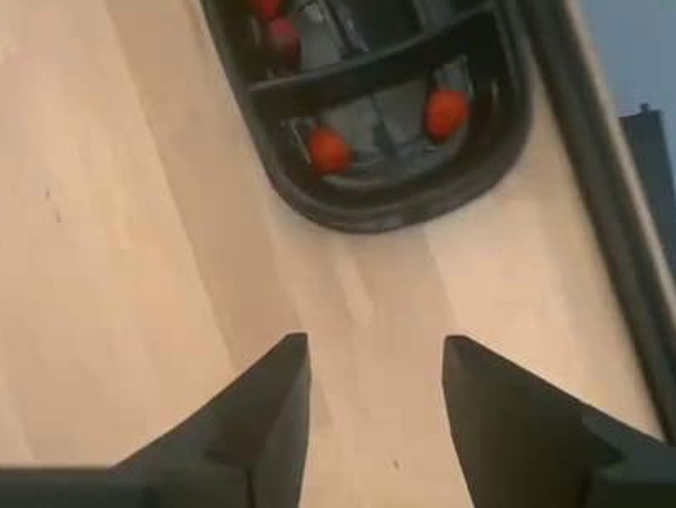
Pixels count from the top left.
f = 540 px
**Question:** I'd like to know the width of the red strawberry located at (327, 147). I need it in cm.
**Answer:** 2.4 centimetres

